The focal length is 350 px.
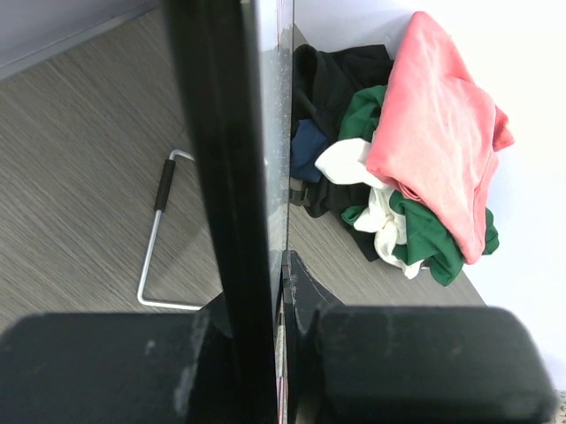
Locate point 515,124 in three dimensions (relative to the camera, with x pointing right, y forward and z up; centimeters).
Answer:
(31.7, 47.0, 12.3)

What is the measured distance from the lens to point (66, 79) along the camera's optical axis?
300mm

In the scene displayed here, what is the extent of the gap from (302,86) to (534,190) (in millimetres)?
390

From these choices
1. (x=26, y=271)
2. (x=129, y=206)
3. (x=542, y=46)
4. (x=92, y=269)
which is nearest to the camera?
(x=26, y=271)

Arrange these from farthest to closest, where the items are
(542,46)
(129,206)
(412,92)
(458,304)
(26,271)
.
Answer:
(458,304), (542,46), (412,92), (129,206), (26,271)

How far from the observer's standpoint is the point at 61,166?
0.284 metres

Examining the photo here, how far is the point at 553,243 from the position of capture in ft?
1.849

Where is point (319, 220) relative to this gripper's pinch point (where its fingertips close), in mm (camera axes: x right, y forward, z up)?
(51, 316, 9)

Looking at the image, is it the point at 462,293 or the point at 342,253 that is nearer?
the point at 342,253

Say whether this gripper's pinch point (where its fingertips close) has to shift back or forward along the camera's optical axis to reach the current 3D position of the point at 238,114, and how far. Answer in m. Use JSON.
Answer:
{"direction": "back", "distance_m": 0.106}

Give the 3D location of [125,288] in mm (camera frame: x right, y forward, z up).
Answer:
(-136, 296, -64)

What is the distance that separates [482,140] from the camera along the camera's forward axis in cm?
43.3

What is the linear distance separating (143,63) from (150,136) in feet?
0.260

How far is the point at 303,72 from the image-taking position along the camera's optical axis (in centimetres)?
41.7

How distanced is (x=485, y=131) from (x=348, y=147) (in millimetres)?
202

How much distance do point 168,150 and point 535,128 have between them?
1.546ft

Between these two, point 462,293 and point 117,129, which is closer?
point 117,129

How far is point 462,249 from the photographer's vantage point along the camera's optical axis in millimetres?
413

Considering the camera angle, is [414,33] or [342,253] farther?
[342,253]

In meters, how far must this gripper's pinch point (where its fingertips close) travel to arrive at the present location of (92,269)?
0.206

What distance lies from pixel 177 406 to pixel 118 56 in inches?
14.99

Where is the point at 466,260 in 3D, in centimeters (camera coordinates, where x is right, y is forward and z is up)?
(23.0, 43.3, -5.8)

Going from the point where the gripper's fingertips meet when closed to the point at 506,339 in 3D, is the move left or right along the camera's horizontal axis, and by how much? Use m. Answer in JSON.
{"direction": "right", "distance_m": 0.024}

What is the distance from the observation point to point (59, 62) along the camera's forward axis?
0.299m

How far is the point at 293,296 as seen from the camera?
0.092 meters

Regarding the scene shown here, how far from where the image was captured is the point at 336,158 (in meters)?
0.375

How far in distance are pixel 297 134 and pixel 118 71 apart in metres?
0.195
